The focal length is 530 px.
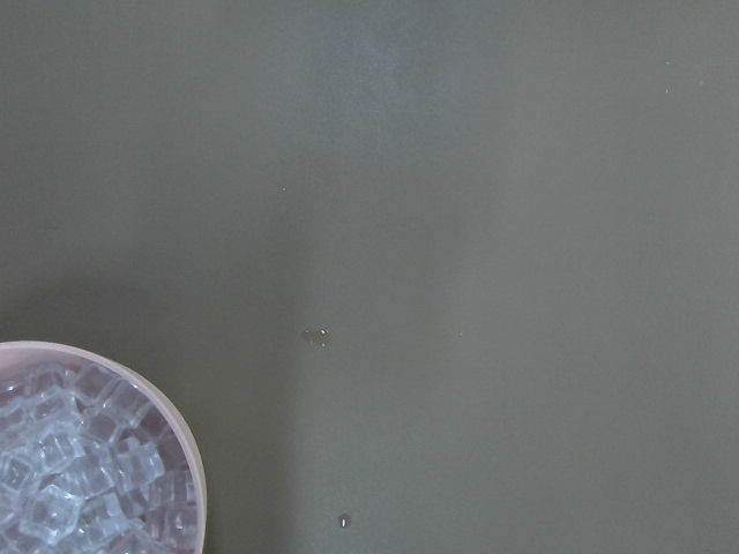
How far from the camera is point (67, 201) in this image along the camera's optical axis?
1.320 ft

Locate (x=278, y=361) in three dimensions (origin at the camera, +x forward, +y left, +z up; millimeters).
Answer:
(398, 69, -64)

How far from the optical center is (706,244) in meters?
0.423

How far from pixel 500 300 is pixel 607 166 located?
14.0 cm

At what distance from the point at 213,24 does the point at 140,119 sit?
3.73 inches

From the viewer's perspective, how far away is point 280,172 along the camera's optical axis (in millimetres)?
413

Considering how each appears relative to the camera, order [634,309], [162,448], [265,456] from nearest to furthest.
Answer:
[162,448] < [265,456] < [634,309]

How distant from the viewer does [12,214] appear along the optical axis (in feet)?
1.311

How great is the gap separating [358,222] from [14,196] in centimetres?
26.0

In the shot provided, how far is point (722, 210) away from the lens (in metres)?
0.427

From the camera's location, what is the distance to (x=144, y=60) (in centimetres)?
41.6

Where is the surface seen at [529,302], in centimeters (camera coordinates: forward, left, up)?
(41.2, -12.2, -2.1)

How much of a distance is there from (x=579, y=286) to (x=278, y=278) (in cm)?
23.2

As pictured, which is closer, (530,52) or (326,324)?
(326,324)

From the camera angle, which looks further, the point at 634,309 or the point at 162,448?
the point at 634,309

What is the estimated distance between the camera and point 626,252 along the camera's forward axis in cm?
41.9

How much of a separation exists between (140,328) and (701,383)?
42.9 cm

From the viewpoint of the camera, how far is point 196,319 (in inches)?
15.66

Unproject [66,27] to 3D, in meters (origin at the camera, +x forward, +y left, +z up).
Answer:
(0.416, 0.238, 0.194)

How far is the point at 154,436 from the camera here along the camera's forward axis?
1.093 ft

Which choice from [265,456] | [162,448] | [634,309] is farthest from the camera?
[634,309]

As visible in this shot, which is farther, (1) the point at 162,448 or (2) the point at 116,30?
(2) the point at 116,30

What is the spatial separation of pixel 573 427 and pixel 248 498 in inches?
9.70
